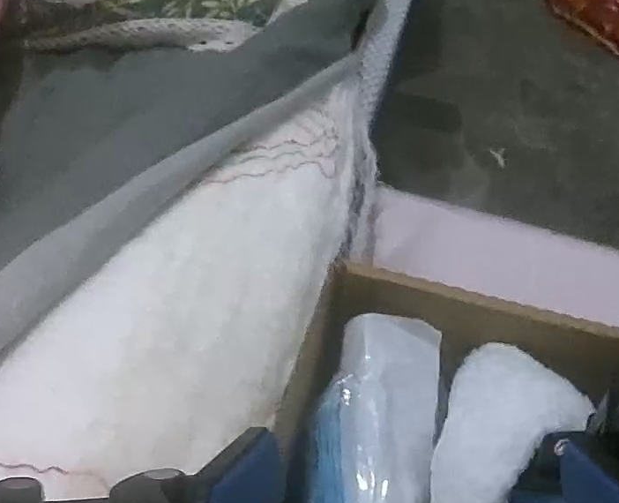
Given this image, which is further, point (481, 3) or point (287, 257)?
point (481, 3)

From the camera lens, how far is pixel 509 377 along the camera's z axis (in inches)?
7.72

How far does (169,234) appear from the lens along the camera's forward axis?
0.278 meters

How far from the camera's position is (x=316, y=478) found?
0.618 feet

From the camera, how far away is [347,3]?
48.6 cm

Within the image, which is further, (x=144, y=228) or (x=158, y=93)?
(x=158, y=93)

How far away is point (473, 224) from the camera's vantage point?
41.1 centimetres

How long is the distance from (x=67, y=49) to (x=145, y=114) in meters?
0.159

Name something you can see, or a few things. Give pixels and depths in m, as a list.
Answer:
- bed [68,343]: 0.233 m

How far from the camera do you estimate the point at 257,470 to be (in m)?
0.126

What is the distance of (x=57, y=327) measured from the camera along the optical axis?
0.239m

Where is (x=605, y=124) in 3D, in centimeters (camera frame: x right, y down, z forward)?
(66.6, -30.0, 139.5)

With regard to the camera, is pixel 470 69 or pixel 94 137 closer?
pixel 94 137

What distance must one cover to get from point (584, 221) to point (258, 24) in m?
0.896

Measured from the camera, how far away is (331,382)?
20.9 centimetres

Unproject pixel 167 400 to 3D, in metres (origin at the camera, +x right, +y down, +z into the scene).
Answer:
(-0.050, 0.050, 0.220)

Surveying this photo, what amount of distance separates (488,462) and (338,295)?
0.235 feet

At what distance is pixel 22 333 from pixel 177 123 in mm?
135
